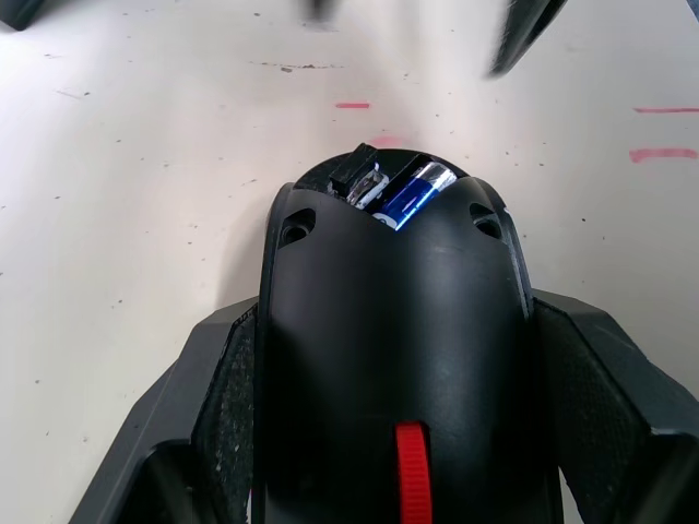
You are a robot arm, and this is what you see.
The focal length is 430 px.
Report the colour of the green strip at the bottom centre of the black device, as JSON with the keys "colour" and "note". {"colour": "red", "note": "The strip is red, not green."}
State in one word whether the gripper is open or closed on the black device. Closed
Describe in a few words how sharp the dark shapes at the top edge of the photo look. Blurry and out of focus
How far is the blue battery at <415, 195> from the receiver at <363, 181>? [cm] 1.3 centimeters
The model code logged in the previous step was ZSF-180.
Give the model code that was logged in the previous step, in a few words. Model code ZSF-180
